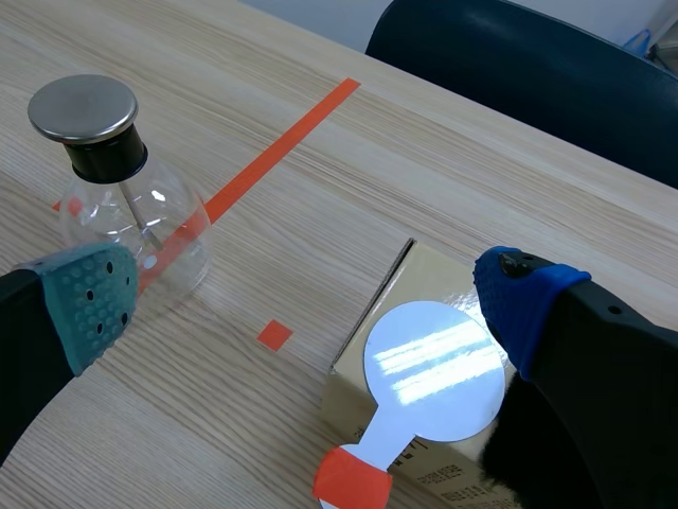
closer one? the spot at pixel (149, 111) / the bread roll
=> not in frame
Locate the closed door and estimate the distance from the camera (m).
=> not found
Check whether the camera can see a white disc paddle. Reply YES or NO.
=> YES
